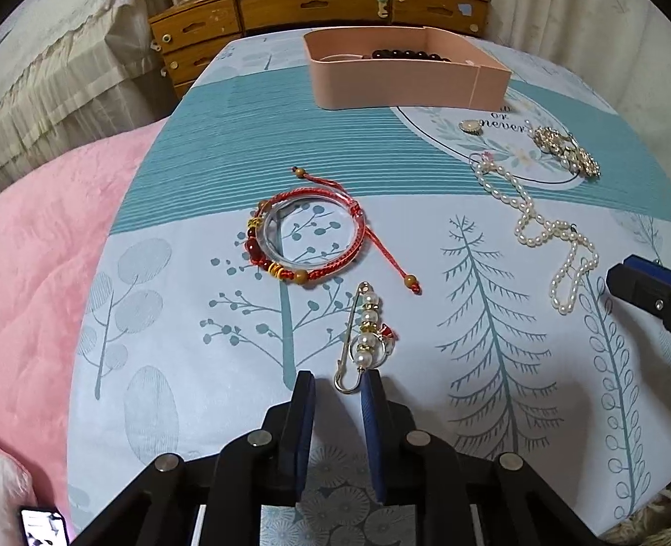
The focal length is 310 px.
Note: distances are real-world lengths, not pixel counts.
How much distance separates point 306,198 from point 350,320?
81mm

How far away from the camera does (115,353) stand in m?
0.136

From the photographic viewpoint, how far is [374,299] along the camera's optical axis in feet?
0.475

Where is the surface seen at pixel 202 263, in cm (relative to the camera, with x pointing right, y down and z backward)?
(-7.5, -0.7, -16.1)

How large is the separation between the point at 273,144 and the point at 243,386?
0.557 ft

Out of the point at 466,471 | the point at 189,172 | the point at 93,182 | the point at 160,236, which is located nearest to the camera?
the point at 466,471

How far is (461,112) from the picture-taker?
232 mm

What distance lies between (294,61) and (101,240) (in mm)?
360

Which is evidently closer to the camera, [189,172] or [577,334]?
[577,334]

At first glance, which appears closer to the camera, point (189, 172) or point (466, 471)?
point (466, 471)

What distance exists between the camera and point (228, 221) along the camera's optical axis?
0.175m

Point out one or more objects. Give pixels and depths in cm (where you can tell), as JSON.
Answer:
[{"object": "tree-print cloth", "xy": [162, 316], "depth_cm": 14.6}, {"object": "pearl necklace", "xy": [533, 222]}, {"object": "gold hair comb", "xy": [567, 150], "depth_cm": 19.2}, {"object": "pearl pin brooch", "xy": [367, 338], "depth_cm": 13.5}, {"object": "pink box", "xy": [404, 80], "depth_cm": 21.2}, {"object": "red cord bracelet", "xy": [310, 239]}]

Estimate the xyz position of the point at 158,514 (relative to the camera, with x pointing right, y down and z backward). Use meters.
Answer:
(-0.037, 0.049, -0.040)

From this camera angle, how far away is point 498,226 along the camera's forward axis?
6.48 inches

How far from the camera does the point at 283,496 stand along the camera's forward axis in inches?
2.20

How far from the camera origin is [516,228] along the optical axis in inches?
6.33

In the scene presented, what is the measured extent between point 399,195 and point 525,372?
12.2 cm

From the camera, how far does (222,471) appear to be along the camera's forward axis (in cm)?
5.7
